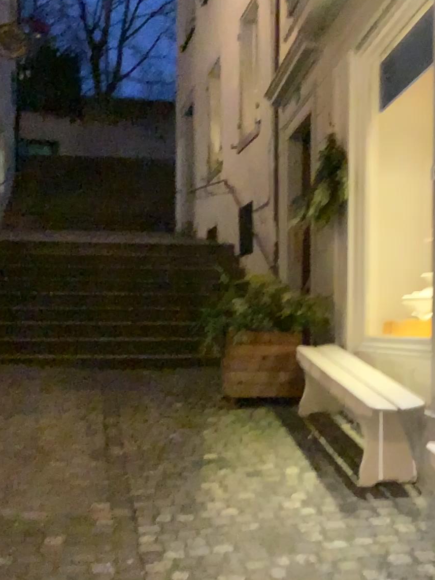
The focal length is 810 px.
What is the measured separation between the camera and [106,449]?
467 cm

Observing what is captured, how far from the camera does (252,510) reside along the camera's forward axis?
363 cm

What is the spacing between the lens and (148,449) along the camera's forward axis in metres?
4.68

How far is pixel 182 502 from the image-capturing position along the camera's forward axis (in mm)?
3766

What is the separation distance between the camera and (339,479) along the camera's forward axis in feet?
13.2

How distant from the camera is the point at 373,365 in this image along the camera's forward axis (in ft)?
15.5

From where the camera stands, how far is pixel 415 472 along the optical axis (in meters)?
3.88

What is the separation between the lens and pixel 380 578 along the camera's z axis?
2832 millimetres
